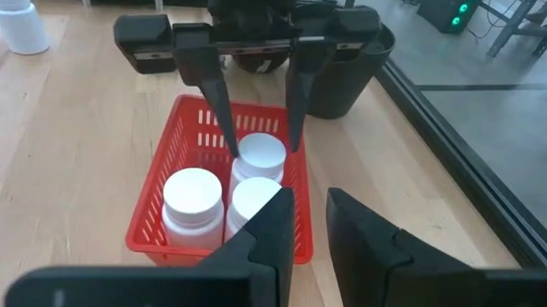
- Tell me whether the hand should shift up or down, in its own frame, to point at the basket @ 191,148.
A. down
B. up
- A. down
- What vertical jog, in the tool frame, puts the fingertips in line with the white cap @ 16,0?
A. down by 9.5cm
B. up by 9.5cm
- B. up by 9.5cm
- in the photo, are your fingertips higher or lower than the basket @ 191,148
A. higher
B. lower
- B. lower
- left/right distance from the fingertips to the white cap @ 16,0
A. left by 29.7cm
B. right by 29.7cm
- A. left by 29.7cm
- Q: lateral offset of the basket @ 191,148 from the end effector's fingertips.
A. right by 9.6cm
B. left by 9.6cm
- B. left by 9.6cm
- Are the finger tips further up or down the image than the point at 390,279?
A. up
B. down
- A. up
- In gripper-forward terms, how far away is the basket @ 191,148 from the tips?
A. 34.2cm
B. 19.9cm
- B. 19.9cm
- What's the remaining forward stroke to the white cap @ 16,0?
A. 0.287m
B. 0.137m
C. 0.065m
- A. 0.287m
